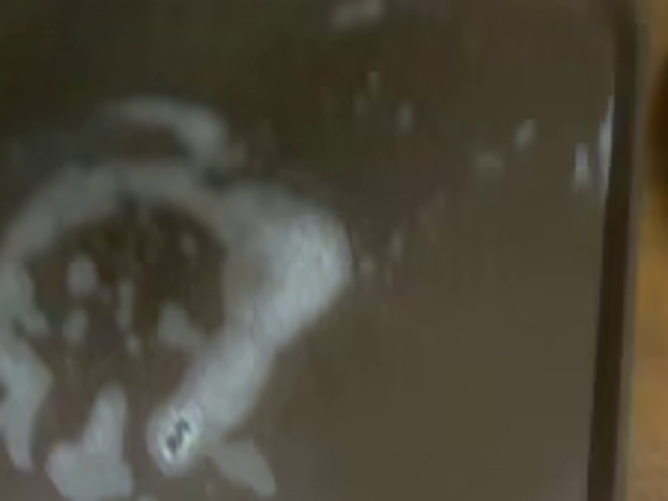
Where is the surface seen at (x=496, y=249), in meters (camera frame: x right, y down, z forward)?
(0.064, -0.001, 0.371)

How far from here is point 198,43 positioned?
0.439 metres

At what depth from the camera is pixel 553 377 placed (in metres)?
0.349

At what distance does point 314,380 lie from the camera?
37.1 centimetres

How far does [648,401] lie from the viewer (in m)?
0.338

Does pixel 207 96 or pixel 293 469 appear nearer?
pixel 293 469

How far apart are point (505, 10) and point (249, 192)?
5.25 inches

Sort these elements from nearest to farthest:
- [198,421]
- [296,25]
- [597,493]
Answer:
1. [597,493]
2. [198,421]
3. [296,25]

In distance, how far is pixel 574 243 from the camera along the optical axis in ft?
1.194

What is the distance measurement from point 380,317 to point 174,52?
16.0 cm

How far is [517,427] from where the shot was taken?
13.62 inches

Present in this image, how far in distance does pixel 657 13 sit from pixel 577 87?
0.161ft

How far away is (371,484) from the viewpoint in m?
0.353

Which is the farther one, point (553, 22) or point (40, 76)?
point (40, 76)

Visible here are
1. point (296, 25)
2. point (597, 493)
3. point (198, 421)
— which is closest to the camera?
point (597, 493)

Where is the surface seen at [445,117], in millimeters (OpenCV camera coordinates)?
(47, -55, 396)

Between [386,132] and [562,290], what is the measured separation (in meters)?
0.099

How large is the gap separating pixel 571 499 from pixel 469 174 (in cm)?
13.1

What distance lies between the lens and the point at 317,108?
0.412 m

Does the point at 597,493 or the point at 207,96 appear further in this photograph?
the point at 207,96

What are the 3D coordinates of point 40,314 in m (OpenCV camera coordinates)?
(-0.118, 0.026, 0.411)

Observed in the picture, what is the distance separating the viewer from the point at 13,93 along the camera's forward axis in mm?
454

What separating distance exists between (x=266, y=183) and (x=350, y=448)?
0.116 metres
